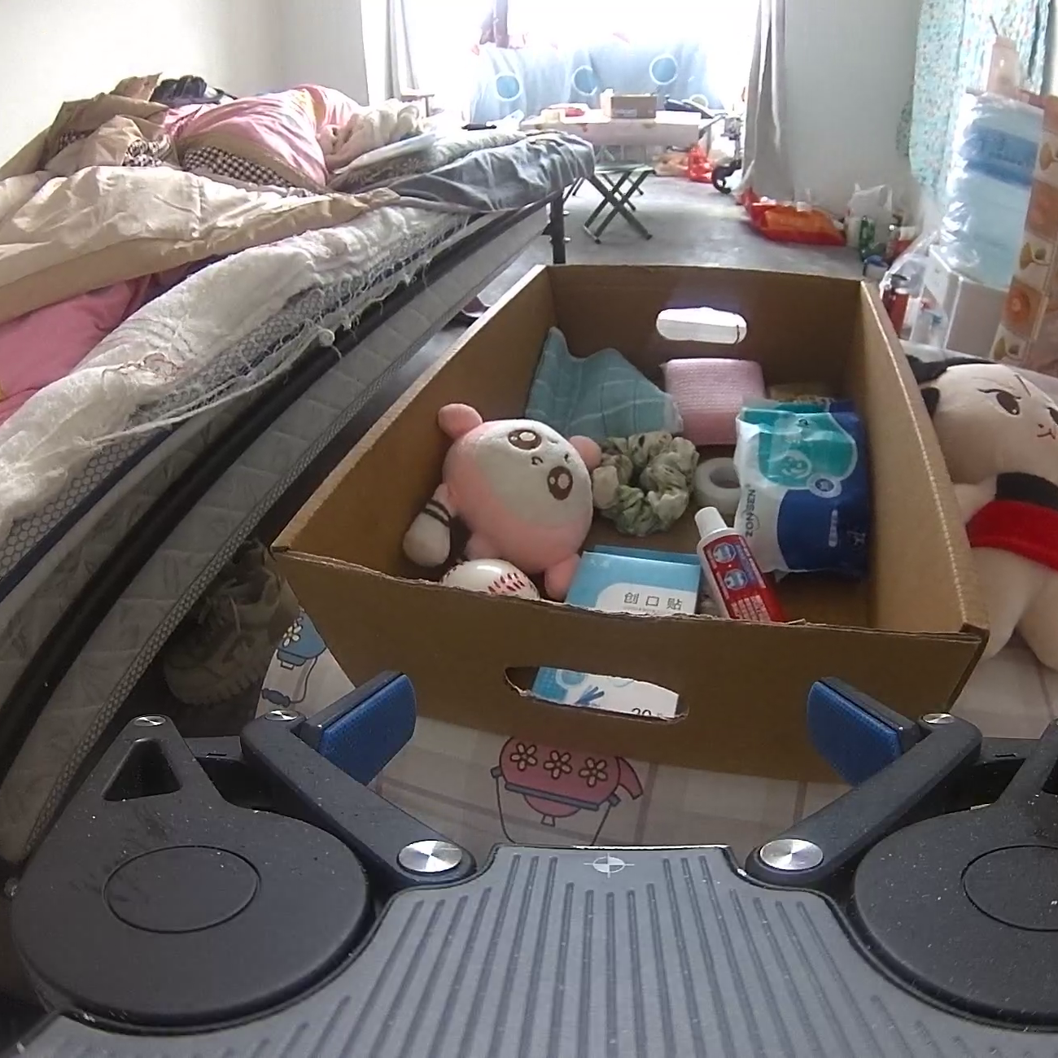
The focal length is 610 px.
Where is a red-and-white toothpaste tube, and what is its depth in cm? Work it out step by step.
Location: (733, 578)
Endpoints: (706, 584), (754, 558)
Apparent size = √((754 − 706)² + (584 − 558)²) = 55 px
Real size ≈ 2.8 cm
Distance from the camera = focal length × real size / apparent size = 610 × 2.8 / 55 = 31.1 cm
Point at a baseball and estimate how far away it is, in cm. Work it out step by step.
Location: (494, 570)
Endpoints: (448, 571), (531, 581)
Apparent size = √((531 − 448)² + (581 − 571)²) = 84 px
Real size ≈ 4.2 cm
Distance from the camera = focal length × real size / apparent size = 610 × 4.2 / 84 = 30.5 cm
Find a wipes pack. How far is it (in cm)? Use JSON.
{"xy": [802, 456], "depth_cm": 34.6}
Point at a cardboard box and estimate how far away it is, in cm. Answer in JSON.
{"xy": [905, 633], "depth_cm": 18.1}
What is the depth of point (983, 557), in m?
0.286
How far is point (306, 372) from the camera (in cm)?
64.4
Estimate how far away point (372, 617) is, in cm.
24.1
